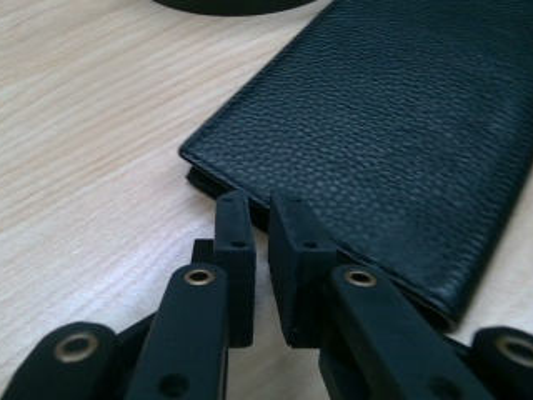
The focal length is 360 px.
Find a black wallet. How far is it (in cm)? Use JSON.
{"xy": [385, 124], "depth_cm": 12.1}
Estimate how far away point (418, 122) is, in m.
0.12
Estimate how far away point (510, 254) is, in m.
0.11
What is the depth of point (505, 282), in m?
0.11
